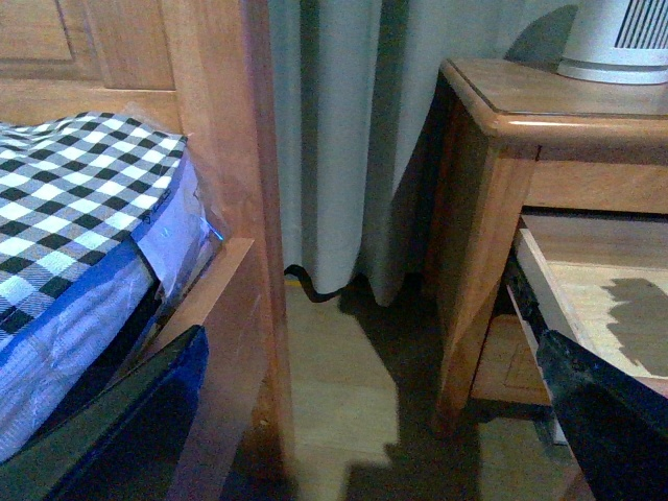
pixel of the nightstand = (491, 136)
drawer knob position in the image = not in the image
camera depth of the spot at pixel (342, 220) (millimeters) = 840
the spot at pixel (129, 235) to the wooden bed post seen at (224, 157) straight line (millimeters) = 125
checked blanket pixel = (72, 208)
